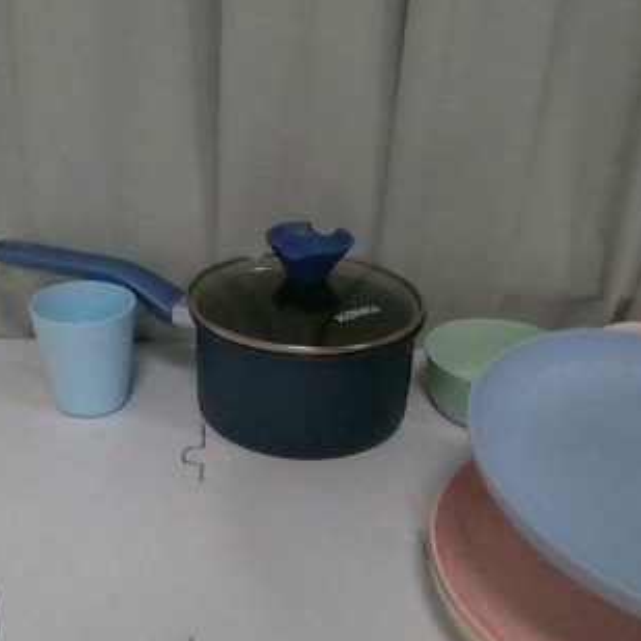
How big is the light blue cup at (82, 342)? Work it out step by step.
Physical span ≈ 10.3 cm
Edges: (82, 281), (82, 415)
Span in pixels = 415 − 281 = 134 px
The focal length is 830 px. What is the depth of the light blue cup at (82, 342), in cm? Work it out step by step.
Depth = focal length × physical span / span in pixels = 830 × 10.3 / 134 = 63.8 cm
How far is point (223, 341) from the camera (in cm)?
55.2
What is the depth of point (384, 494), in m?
0.546
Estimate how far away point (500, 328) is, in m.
0.676
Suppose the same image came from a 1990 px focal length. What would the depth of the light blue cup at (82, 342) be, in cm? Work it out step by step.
Depth = focal length × physical span / span in pixels = 1990 × 10.3 / 134 = 153.0 cm
